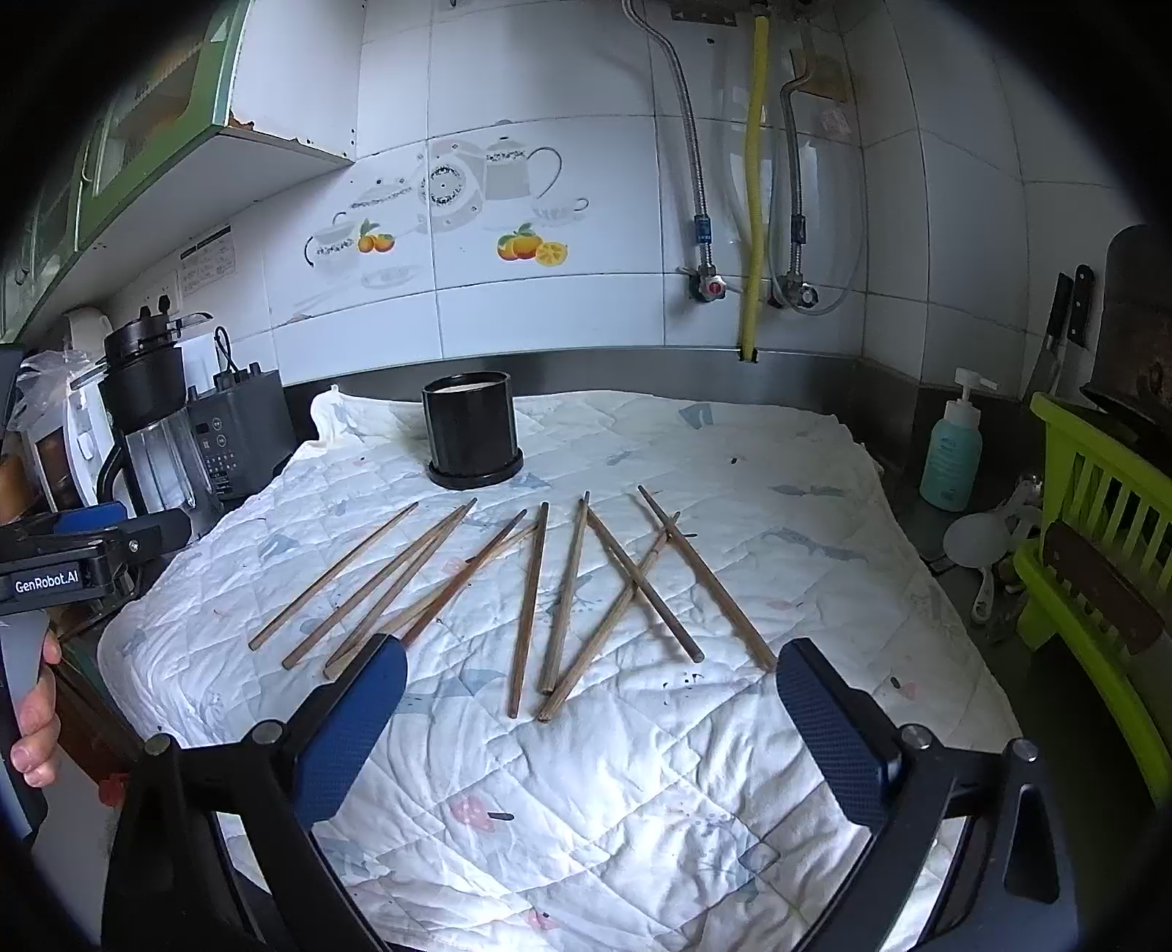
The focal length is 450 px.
Question: How wide is the black ribbed holder, so I know how far to open the claw?
Answer: 9.9cm

Question: What's the z-distance of the white quilted cloth from the camera?
Answer: 18.6cm

